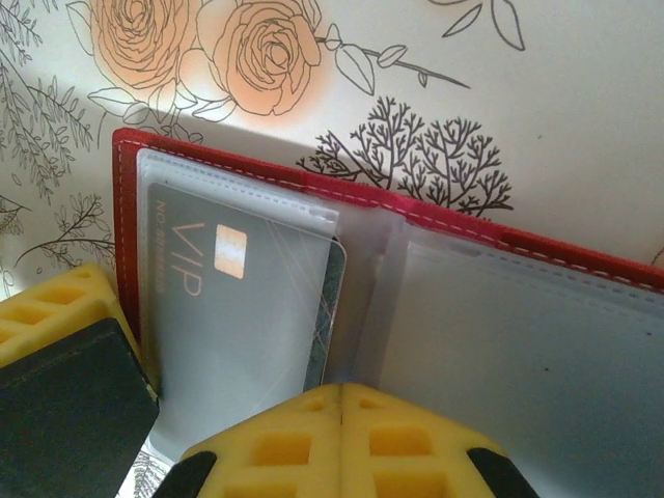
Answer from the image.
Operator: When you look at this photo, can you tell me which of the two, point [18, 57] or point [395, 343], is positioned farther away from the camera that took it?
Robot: Point [18, 57].
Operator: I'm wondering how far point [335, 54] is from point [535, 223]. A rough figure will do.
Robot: ~5 cm.
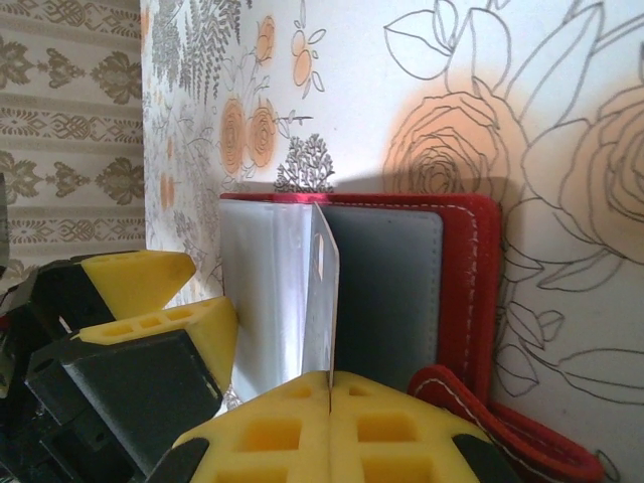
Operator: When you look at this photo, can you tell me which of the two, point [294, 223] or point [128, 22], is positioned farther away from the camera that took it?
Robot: Point [128, 22].
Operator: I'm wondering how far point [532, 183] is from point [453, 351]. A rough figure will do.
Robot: ~4 cm.
